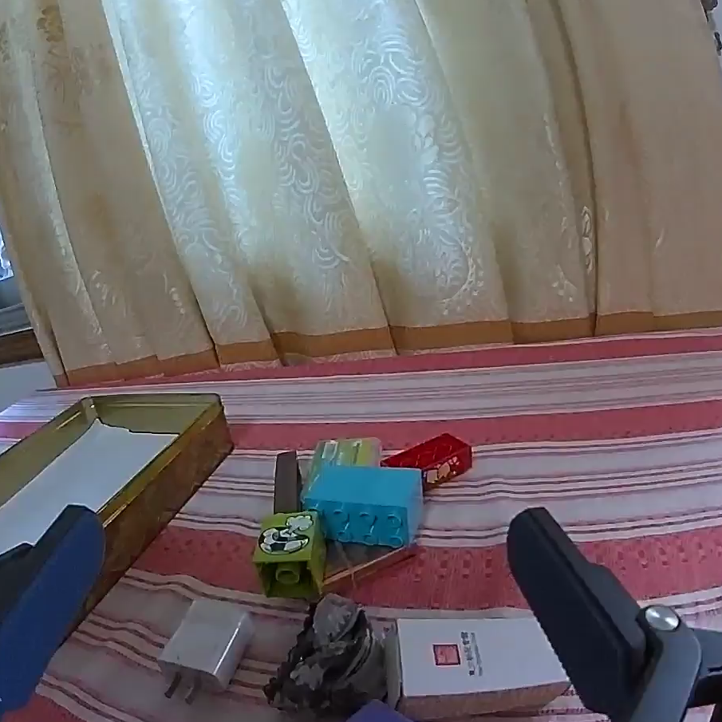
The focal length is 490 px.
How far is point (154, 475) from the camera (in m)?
0.356
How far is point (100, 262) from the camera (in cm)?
67.3
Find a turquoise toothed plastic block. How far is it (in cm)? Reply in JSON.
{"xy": [362, 505], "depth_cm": 27.0}
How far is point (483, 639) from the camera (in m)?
0.179
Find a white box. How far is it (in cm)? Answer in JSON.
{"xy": [447, 668], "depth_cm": 16.5}
